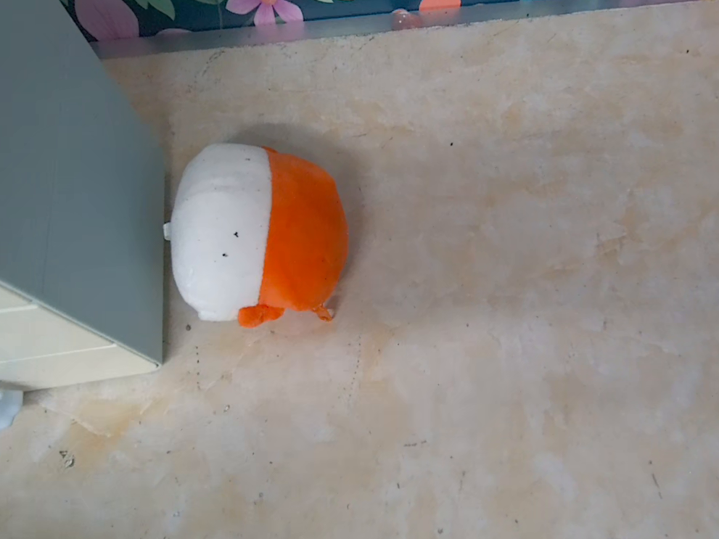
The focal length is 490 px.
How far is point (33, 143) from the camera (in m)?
0.181
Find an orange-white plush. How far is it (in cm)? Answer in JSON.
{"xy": [257, 228], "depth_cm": 23.8}
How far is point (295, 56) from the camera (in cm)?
35.0
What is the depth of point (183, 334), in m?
0.286
